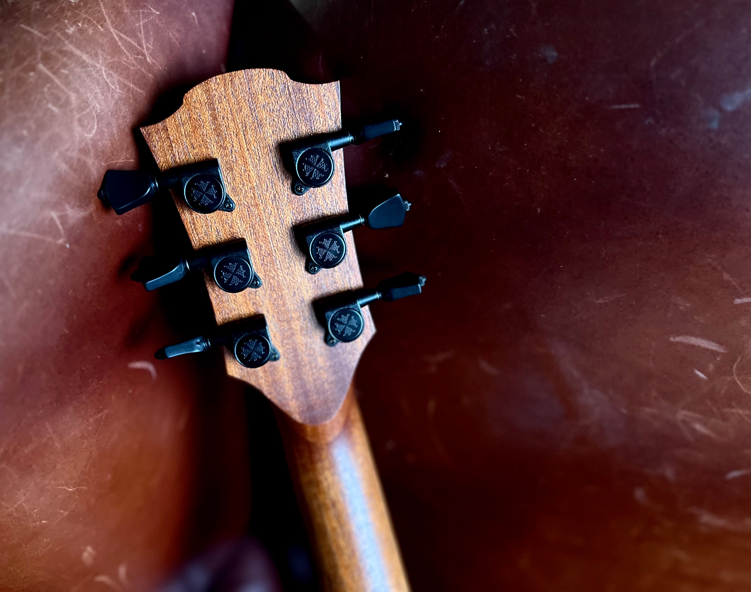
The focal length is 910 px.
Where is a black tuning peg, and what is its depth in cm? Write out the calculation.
Pixel: (176, 178)
Edges: (100, 188), (223, 187)
Apparent span = sqrt((223 - 100)**2 + (188 - 187)**2) = 123 px
Actual span ~ 5.1 cm
Depth = focal length * actual span / apparent span = 910 * 5.1 / 123 = 37.7 cm
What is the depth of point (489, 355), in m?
0.486
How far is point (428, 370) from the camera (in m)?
0.511
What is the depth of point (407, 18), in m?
0.400
